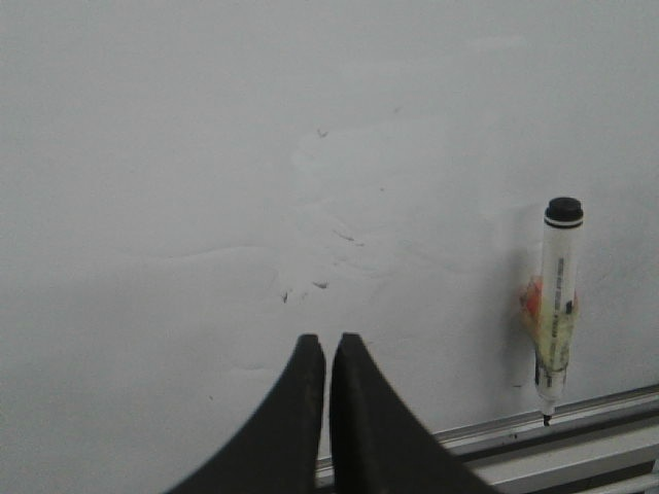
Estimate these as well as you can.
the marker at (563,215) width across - 1.6 cm
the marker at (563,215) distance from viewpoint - 22.0 cm
